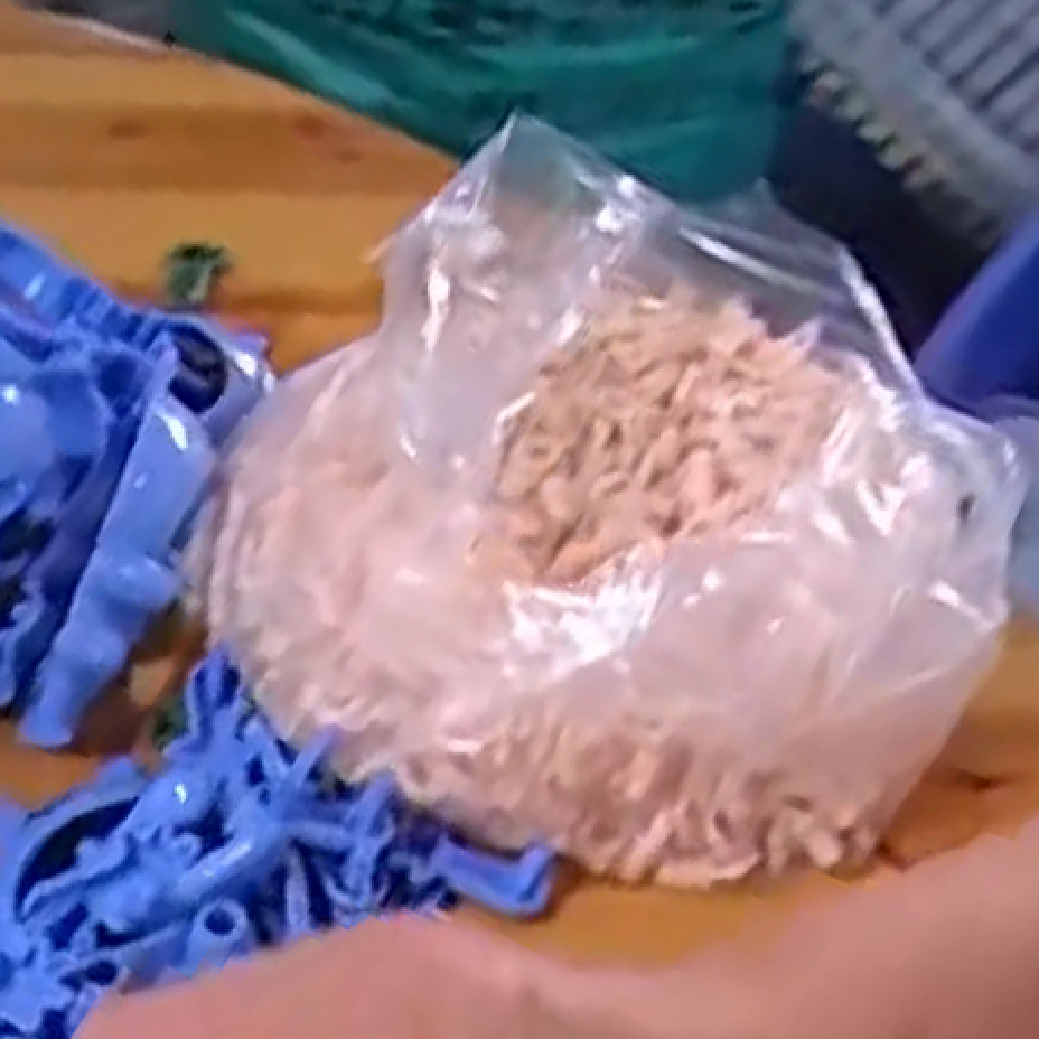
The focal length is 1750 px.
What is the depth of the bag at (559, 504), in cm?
45.2
